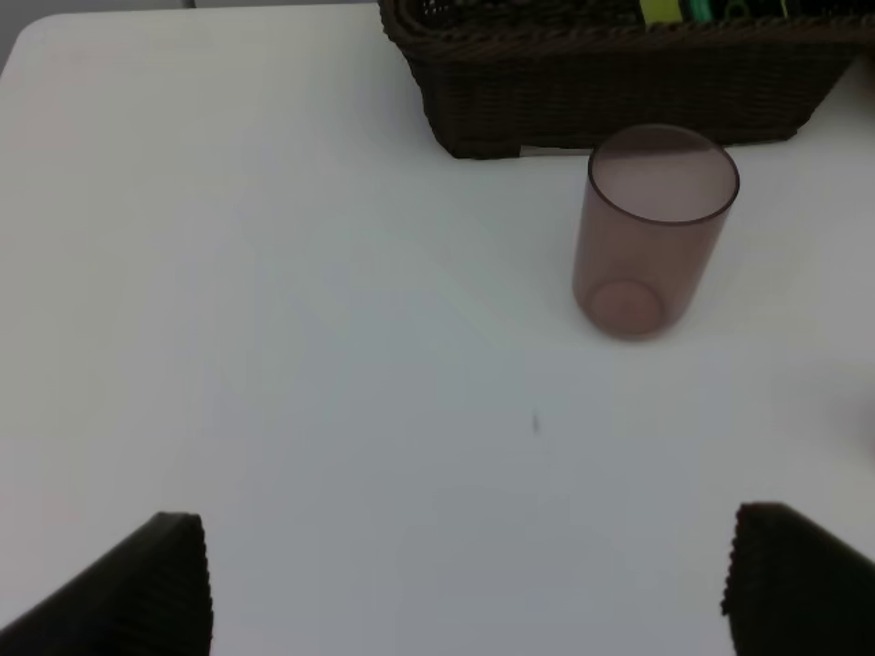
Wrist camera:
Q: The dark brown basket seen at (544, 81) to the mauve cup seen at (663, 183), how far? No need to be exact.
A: About 11 cm, straight-line.
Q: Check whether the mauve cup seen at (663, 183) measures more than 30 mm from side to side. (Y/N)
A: Y
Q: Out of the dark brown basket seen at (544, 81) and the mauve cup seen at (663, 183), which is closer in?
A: The mauve cup is in front.
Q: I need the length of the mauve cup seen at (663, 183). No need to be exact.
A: around 11 cm
